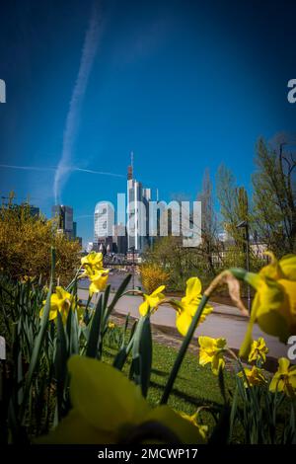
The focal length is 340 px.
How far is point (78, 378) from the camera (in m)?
0.36
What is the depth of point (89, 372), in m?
0.36
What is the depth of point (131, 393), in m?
0.36
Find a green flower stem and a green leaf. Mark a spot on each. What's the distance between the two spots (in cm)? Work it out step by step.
Green flower stem: at (184, 349), depth ≈ 43.2 cm
Green leaf: at (37, 343), depth ≈ 50.8 cm
Gap across the image ≈ 21.0 cm
Depth gap = 50.8 − 43.2 = 7.6 cm
Distance = √(gap across the image² + depth gap²) = √(21.0² + 7.6²) = 22.3 cm
